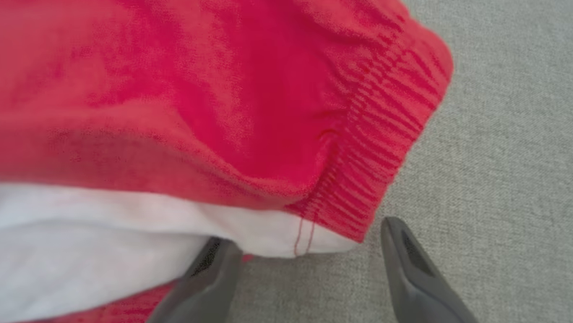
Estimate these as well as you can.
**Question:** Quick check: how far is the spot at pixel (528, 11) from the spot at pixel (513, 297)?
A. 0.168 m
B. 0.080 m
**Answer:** A

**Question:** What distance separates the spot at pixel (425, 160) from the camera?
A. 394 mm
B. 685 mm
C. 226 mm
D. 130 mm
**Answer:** D

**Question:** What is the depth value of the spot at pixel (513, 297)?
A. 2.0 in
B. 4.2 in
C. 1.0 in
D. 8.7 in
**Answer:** B

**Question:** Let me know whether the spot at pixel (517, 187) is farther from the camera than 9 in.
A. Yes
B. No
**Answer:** B

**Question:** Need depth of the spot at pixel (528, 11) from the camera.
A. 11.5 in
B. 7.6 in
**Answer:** B

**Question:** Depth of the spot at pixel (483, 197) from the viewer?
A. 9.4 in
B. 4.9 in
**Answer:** B

